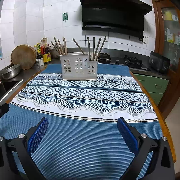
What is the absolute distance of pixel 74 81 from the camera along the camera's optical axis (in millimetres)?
444

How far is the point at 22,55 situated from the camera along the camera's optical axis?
25.79 inches

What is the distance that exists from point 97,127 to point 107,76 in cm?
34.7

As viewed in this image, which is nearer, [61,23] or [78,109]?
[78,109]

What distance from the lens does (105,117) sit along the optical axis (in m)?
0.261

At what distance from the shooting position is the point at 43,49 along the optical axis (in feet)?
2.579

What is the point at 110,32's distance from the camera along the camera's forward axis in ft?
3.272

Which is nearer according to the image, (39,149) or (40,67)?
(39,149)

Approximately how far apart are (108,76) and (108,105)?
24.3cm

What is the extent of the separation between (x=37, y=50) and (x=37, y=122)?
0.993m

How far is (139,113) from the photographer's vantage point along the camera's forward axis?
0.271m

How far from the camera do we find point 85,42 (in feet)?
3.615

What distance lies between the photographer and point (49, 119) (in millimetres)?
244

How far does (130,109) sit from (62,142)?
255 millimetres

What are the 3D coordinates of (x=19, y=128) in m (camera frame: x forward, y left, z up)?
(0.193, 0.235, -0.129)

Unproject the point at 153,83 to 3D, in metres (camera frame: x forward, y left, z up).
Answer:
(0.805, -0.758, 0.091)

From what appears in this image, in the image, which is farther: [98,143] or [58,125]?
[58,125]
